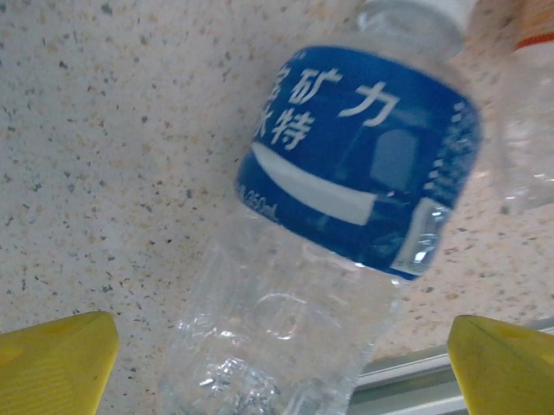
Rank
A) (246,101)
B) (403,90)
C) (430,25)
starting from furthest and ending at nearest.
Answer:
(246,101)
(430,25)
(403,90)

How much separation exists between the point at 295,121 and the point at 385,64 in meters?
0.025

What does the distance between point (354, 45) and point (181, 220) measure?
3.94 inches

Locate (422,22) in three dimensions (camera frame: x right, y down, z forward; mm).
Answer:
(45, -56, 102)

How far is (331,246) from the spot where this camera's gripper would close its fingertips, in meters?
0.030

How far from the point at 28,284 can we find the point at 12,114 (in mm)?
83

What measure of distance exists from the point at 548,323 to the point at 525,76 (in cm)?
12.2

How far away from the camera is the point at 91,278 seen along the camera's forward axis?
6.36 inches

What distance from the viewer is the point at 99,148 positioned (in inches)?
5.45

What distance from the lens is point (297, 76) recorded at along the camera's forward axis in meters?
0.089

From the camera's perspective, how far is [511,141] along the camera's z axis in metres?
0.124

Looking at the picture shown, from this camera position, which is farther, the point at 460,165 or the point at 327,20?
the point at 327,20

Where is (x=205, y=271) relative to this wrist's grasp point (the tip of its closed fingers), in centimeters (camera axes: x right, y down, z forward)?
(-3.4, -0.5, 6.3)

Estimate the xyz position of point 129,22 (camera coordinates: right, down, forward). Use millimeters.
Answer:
(-54, -67, 121)

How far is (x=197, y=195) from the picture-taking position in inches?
5.63

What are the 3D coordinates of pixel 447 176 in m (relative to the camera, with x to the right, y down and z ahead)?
(0.041, -0.007, 0.080)

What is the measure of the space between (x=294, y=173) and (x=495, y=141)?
9.4 cm

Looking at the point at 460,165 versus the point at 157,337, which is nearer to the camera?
the point at 460,165

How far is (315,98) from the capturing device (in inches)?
3.28

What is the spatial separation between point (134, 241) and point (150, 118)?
0.185ft

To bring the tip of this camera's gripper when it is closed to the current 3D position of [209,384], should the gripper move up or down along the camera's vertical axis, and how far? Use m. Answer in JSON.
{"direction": "down", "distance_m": 0.056}

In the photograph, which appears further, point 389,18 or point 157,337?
point 157,337

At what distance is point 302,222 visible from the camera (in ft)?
0.272

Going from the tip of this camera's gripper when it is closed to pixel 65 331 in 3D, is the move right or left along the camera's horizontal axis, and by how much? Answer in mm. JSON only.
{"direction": "left", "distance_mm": 50}

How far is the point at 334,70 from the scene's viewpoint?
81 mm

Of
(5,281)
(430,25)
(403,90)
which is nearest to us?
(403,90)

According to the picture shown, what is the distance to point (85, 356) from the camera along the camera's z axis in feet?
0.263
